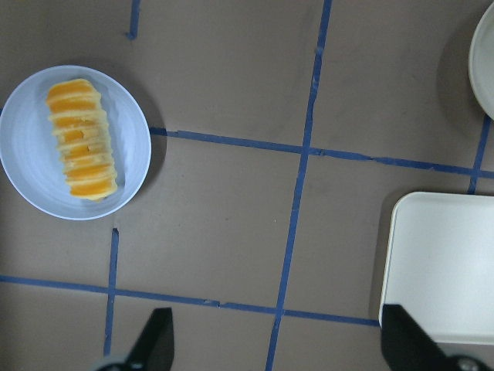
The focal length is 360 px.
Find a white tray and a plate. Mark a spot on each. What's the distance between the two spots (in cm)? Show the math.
White tray: at (440, 260), depth ≈ 51.0 cm
Plate: at (29, 154), depth ≈ 48.4 cm
Offset across the image ≈ 58.8 cm
Depth offset = 51.0 - 48.4 = 2.6 cm
Total distance = √(offset across the image² + depth offset²) = √(58.8² + 2.6²) = 58.9 cm
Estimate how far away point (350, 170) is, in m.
0.493
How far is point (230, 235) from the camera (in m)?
0.508
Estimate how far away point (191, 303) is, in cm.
52.5
